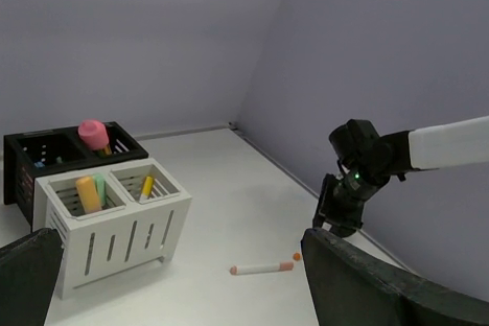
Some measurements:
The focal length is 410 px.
axial distance tip to the organizer seen at 134,232: 22 cm
axial distance tip to the mint green marker: 29 cm
required lateral move for the organizer seen at 134,232: left
the mint green marker lateral displacement: 13 cm left
